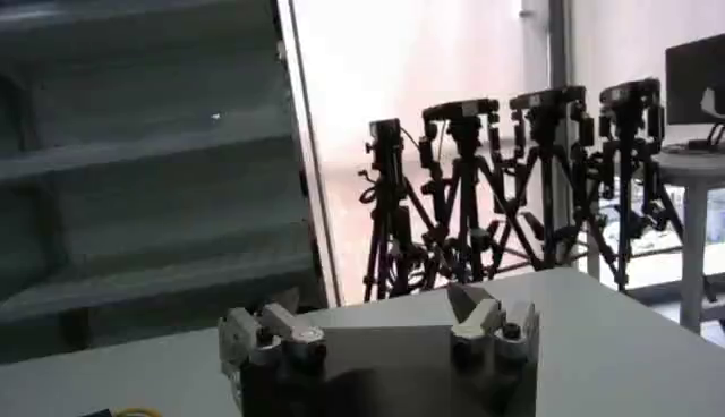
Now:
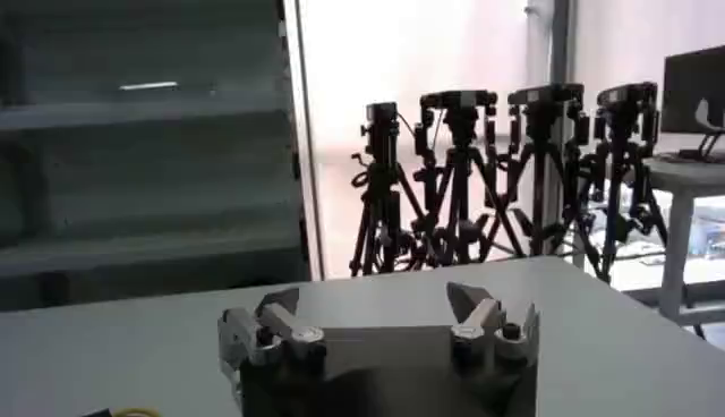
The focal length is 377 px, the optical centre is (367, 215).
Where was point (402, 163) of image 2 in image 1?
[409, 177]
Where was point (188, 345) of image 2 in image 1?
[213, 382]
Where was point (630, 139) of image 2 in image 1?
[637, 136]
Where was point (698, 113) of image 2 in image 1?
[704, 103]
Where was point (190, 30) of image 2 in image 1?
[193, 62]
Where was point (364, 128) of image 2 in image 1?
[368, 145]
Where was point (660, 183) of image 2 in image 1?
[671, 178]
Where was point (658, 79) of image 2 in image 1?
[660, 73]
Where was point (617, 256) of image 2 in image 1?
[634, 254]
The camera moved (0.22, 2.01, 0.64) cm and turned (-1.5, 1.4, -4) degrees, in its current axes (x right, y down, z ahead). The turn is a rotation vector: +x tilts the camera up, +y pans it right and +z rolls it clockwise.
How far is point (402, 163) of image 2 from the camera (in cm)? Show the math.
In image 1: (409, 177)
Lens distortion: small
Corrected for the turn = (409, 177) rotated by (1.5, -1.4, 4) degrees = (403, 170)
Disparity in y = 170 − 163 = 7 px, too small to triangulate
Estimated depth ≈ 154.5 cm
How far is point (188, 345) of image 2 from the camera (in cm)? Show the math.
In image 1: (213, 382)
Lens distortion: small
Corrected for the turn = (213, 382) rotated by (1.5, -1.4, 4) degrees = (193, 361)
Disparity in y = 361 − 345 = 16 px
Pixels from centre = 361 − 215 = 146 px
Depth = (focal length × move down − pixels from centre × move ahead) ÷ disparity = (377 × 2.01 − 146 × 0.64) ÷ 16 = (757.77 − 93.44) ÷ 16 = 664.33 ÷ 16 = 41.5 cm
